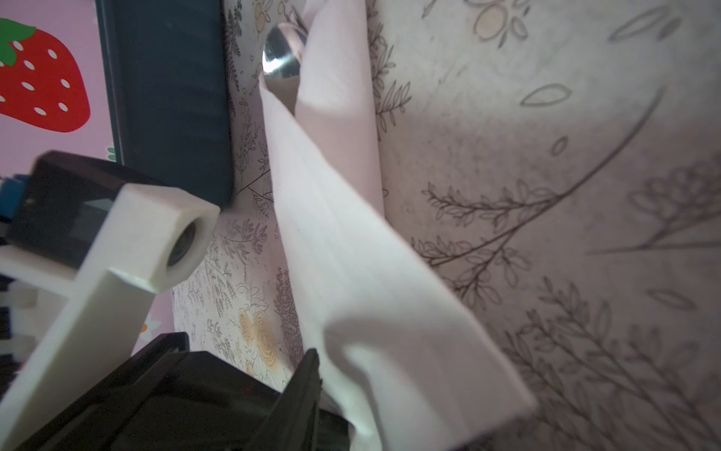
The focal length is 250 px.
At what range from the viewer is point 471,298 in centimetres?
7.5

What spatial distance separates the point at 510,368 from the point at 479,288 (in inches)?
0.81

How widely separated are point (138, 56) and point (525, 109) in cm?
20.0

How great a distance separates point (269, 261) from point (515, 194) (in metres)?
0.154

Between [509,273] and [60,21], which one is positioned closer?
[509,273]

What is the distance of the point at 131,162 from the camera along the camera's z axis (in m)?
0.149

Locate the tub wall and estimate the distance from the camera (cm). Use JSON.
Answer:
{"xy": [171, 98], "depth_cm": 16.2}

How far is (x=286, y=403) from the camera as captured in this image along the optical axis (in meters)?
0.068

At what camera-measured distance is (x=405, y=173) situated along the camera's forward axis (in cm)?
8.7

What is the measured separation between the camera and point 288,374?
0.172m

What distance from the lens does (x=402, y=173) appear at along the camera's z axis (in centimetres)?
8.7

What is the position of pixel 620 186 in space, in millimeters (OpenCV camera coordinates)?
(54, -6, 51)

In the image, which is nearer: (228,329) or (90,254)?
(90,254)

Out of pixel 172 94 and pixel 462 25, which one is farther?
pixel 172 94

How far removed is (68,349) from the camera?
0.071m

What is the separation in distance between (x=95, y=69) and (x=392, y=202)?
772mm

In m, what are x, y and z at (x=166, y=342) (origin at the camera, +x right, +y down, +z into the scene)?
(-0.091, 0.055, 0.120)

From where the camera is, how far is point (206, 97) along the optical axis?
180mm
